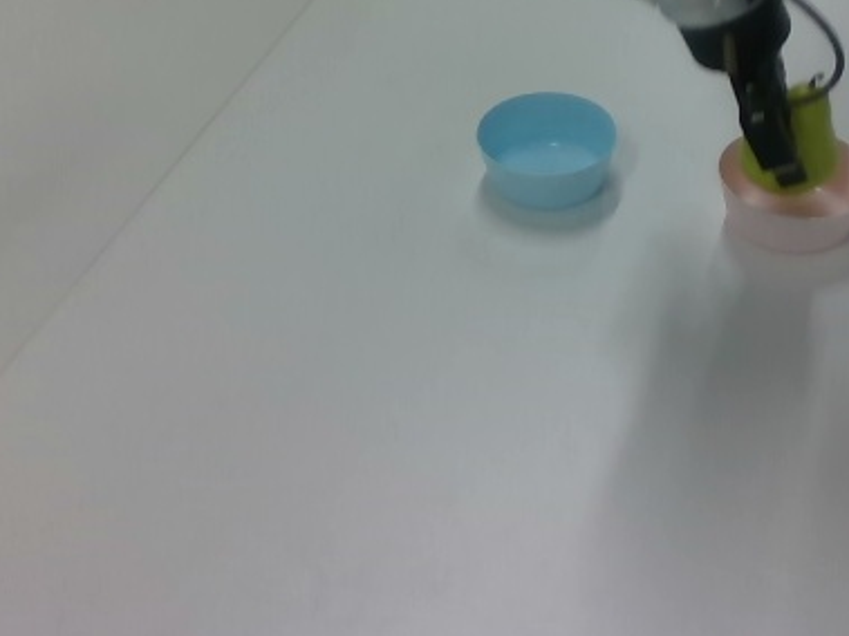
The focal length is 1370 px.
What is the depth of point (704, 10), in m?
0.91
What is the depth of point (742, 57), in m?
0.94
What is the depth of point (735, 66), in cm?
95.1
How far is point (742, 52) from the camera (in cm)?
94.3
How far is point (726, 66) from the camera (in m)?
0.95
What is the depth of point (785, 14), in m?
0.95
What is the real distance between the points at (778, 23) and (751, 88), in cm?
5.1
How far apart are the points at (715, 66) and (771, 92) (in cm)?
4.7
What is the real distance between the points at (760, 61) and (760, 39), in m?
0.02
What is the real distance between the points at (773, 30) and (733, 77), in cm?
4.3
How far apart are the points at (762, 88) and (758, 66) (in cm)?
1.9
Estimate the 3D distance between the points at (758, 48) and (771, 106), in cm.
5.8
